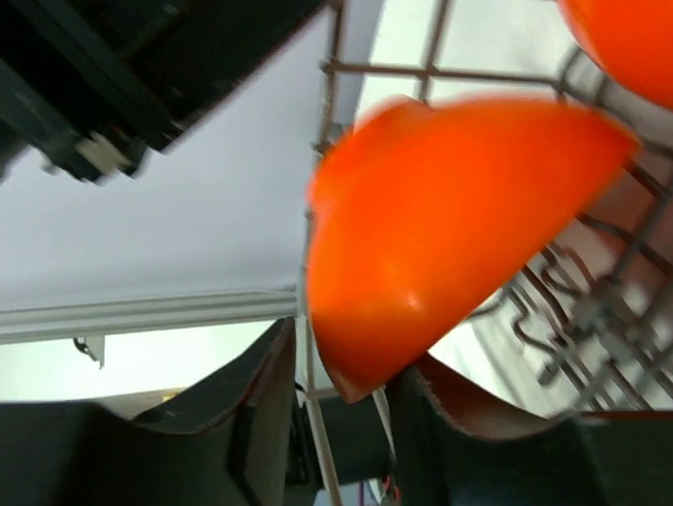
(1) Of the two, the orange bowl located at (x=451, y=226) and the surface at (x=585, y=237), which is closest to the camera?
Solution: The orange bowl located at (x=451, y=226).
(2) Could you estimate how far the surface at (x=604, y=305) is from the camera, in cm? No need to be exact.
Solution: 15 centimeters.
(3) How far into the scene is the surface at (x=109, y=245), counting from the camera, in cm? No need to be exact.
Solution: 54 centimeters.
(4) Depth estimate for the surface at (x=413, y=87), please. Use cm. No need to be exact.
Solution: 30 centimeters.
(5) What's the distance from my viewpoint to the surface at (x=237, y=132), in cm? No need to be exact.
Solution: 46 centimeters.
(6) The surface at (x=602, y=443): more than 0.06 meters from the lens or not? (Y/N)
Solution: N.
